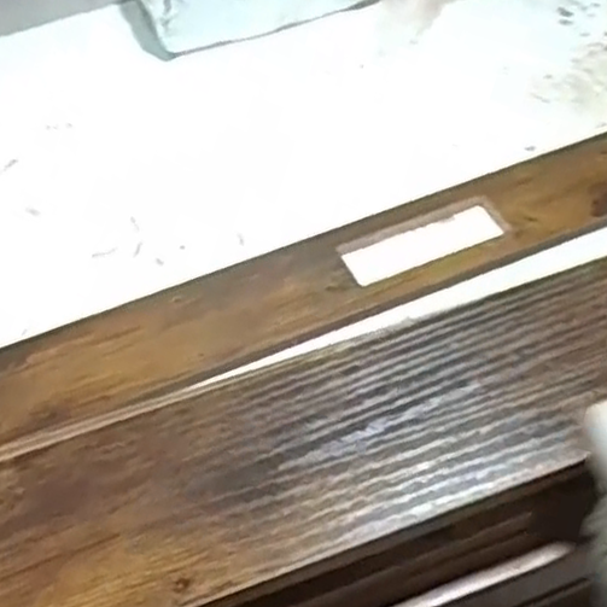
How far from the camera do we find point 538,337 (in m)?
0.355

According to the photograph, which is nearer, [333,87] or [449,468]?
[449,468]

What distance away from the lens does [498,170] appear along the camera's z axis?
2.324 ft

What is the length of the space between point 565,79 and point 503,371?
0.536m

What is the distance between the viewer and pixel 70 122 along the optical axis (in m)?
0.814

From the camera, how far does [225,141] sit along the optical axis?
2.512 ft

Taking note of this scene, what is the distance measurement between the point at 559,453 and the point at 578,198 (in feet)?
1.310

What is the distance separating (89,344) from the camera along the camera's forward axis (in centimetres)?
60.7

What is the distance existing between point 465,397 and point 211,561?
11.6 cm

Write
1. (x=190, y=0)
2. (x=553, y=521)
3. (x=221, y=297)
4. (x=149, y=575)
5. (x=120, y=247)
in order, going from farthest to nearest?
(x=190, y=0) → (x=120, y=247) → (x=221, y=297) → (x=553, y=521) → (x=149, y=575)

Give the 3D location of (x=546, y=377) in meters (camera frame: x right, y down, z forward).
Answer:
(0.096, 0.029, 0.341)

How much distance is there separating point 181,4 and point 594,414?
0.634 m

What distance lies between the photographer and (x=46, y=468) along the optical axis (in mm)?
328

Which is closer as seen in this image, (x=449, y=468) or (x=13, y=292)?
(x=449, y=468)

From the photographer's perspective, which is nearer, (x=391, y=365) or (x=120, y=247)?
(x=391, y=365)

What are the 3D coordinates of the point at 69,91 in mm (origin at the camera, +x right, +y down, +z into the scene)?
(-232, -210, 845)

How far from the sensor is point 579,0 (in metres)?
0.891

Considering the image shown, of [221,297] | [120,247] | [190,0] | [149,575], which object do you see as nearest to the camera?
[149,575]

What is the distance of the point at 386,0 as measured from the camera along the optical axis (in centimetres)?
90.9

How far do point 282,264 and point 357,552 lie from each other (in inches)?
14.43

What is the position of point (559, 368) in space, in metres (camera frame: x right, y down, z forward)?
(0.102, 0.026, 0.343)

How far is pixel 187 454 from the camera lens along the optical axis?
327 millimetres

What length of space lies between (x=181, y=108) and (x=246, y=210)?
0.544 feet
